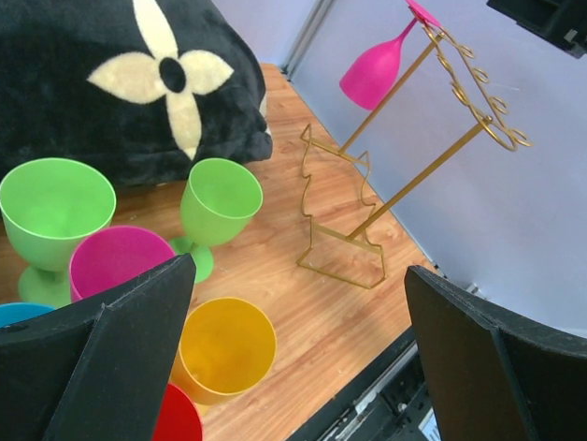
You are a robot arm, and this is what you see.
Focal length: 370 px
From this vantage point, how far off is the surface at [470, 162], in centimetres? I'd estimate 75.6 cm.
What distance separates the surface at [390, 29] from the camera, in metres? Looks like 0.805 m.
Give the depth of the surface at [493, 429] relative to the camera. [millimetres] Depth: 80 mm.
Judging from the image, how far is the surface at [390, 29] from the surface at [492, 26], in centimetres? I get 21.6 cm.
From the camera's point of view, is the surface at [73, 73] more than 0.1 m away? Yep.
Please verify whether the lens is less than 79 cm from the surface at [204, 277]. Yep.
